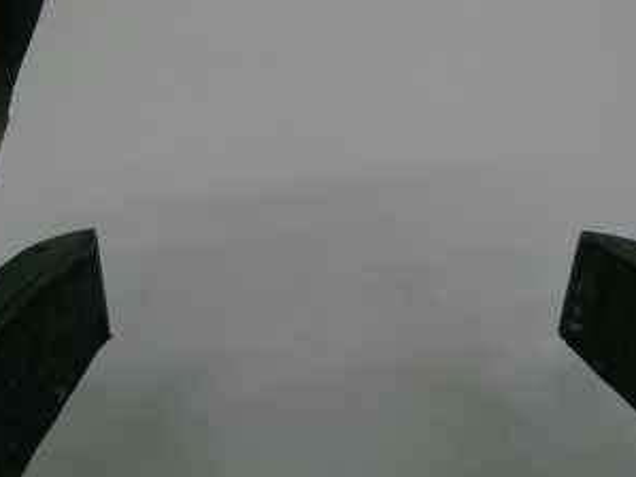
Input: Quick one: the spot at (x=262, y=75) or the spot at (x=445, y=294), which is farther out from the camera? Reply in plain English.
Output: I'd go with the spot at (x=262, y=75).
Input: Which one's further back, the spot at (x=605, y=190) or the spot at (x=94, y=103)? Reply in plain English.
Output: The spot at (x=94, y=103) sits farther back.
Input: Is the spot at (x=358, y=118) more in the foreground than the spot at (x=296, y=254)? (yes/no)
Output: No
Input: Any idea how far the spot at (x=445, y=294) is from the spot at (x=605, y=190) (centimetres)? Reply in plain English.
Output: About 6.8 centimetres, straight-line.
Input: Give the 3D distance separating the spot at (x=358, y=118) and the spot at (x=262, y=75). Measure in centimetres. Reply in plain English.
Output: About 4.8 centimetres, straight-line.
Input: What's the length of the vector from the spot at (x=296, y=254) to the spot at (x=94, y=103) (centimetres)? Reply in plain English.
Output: It comes to 11.5 centimetres.
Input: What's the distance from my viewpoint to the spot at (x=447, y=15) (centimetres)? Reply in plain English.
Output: Depth: 21.3 centimetres.
